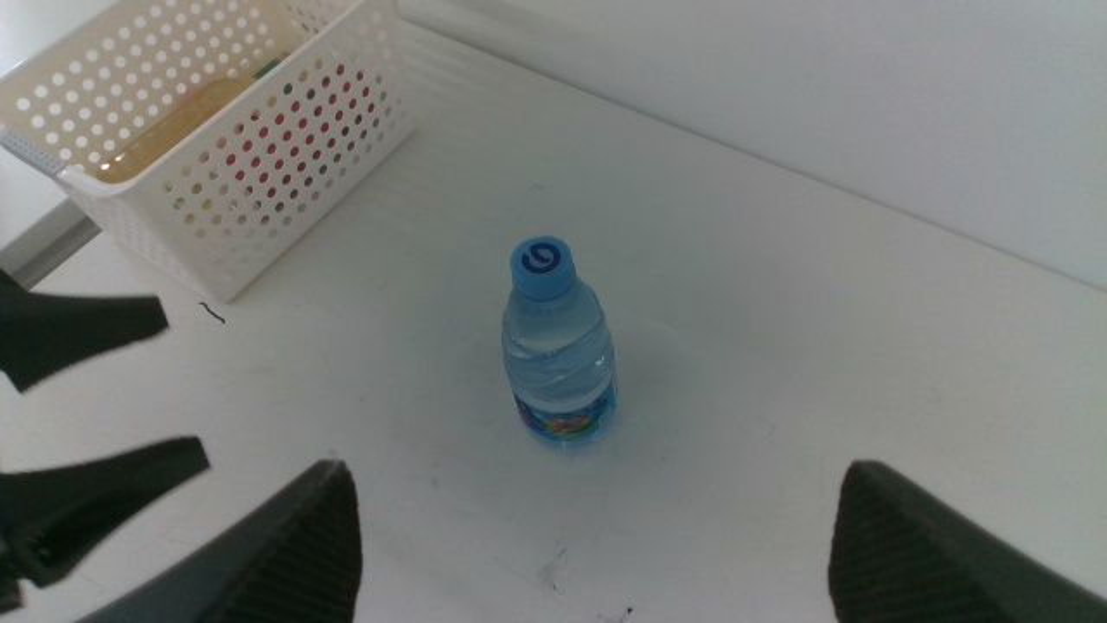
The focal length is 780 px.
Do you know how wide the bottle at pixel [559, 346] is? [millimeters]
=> Approx. 59 mm
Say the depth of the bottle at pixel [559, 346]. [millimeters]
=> Approx. 409 mm
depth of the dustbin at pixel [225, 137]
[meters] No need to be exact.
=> Approx. 0.51 m
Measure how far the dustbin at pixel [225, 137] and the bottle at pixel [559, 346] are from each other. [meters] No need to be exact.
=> Approx. 0.27 m
